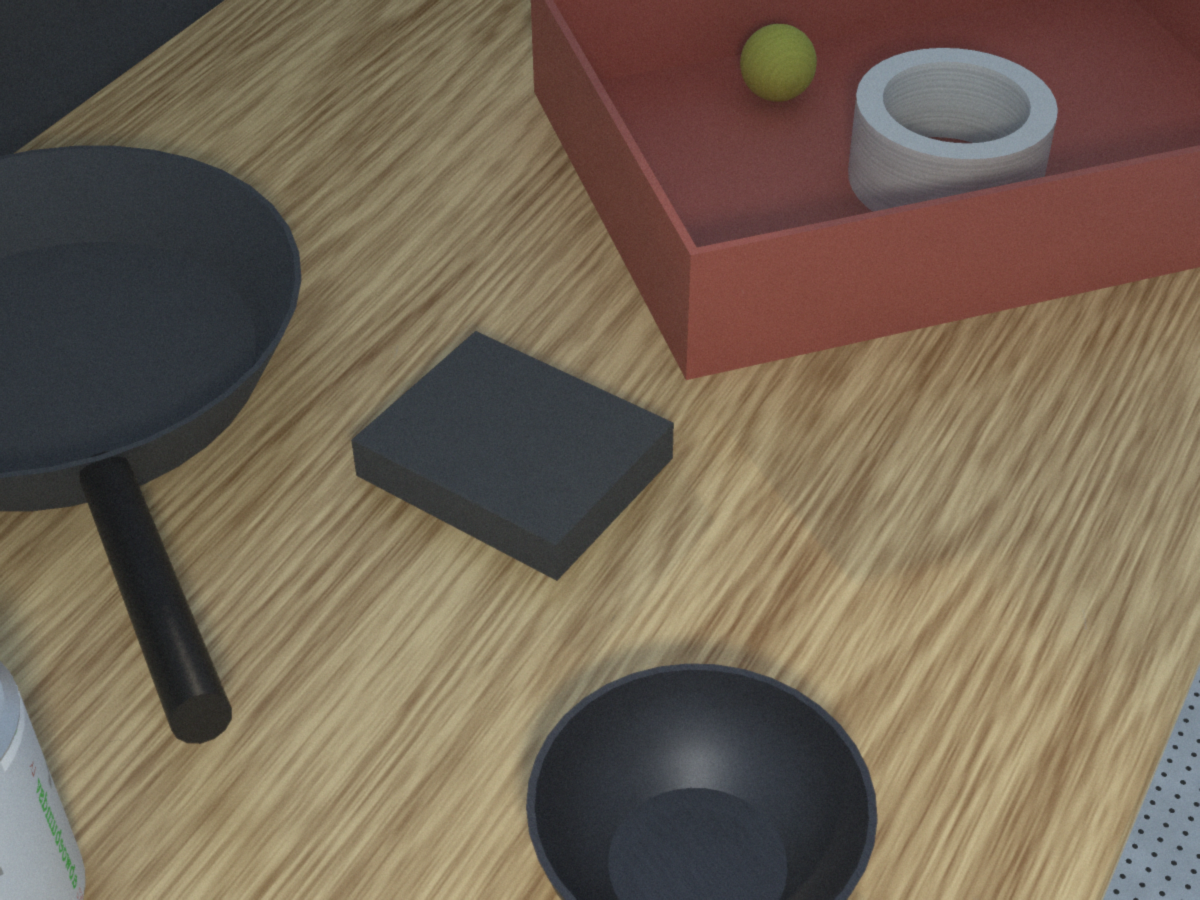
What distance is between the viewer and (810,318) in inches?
33.04

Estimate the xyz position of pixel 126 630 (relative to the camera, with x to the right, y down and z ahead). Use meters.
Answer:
(-0.196, 0.075, 0.733)

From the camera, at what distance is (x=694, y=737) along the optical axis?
67.1cm

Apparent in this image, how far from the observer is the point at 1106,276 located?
0.884 meters

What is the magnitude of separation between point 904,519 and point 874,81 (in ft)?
0.898

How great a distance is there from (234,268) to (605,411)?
0.221 metres

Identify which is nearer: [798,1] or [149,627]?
[149,627]

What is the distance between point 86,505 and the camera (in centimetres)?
78.5

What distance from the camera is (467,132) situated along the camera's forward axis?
0.990 m

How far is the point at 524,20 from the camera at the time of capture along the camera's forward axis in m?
1.075

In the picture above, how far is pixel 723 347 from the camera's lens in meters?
0.835

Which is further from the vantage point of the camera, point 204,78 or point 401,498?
point 204,78

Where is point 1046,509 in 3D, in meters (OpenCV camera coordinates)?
(0.196, 0.026, 0.780)

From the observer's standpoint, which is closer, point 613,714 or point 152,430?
point 613,714

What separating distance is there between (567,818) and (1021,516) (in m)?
0.260

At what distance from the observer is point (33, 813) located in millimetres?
586

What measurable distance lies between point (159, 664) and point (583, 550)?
200mm
